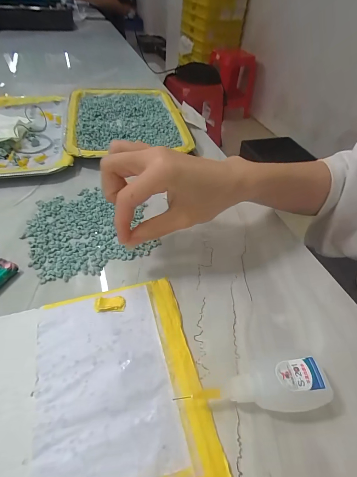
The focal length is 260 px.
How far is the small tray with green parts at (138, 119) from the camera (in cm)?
45.0
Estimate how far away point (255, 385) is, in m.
0.168
